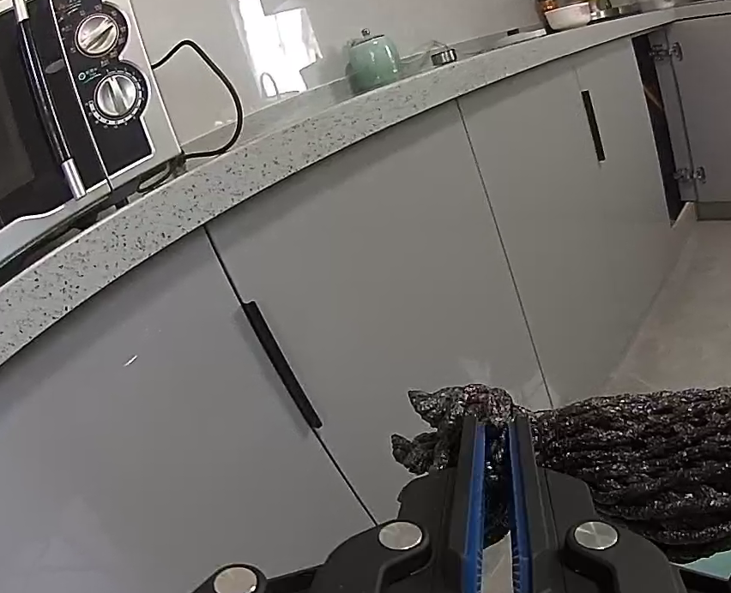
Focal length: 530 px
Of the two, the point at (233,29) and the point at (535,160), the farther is the point at (233,29).
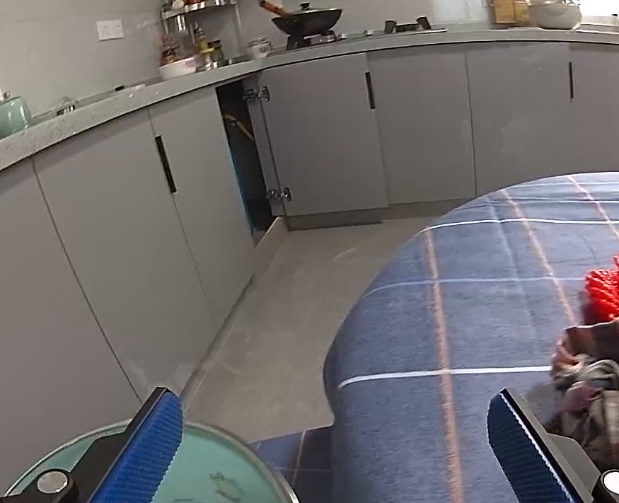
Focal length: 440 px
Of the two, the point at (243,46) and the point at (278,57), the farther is the point at (243,46).
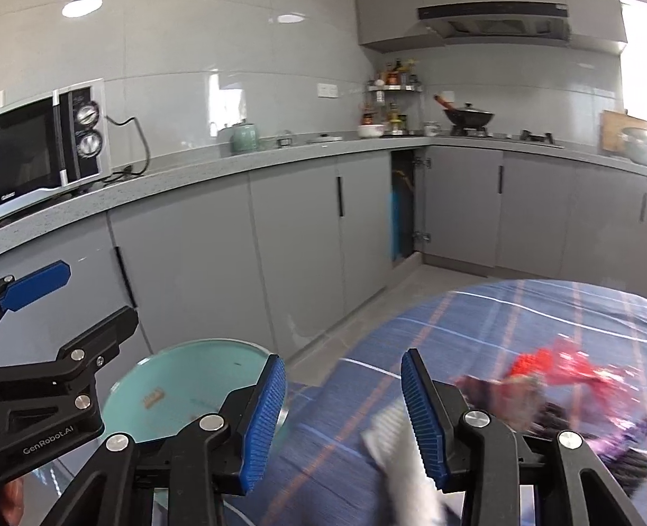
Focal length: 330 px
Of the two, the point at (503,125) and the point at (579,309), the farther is the point at (503,125).
